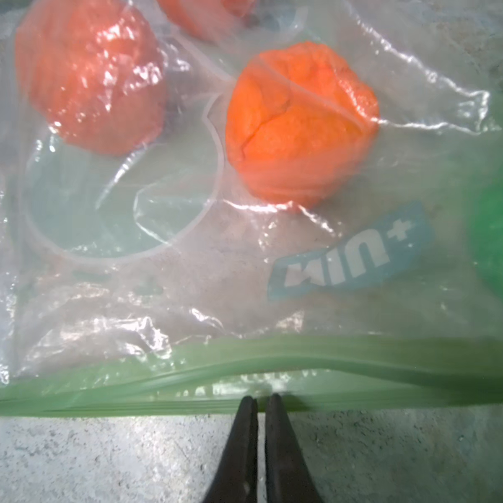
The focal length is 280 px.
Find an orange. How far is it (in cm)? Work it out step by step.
Location: (89, 60)
Edge pixels: (17, 77), (164, 77)
Span in pixels = 164 - 17 = 147 px
Physical span ≈ 6.6 cm
Distance = focal length * physical span / span in pixels = 280 * 6.6 / 147 = 12.6 cm
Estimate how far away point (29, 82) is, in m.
0.126
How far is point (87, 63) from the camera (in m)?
0.118
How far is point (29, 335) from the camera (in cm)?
13.0
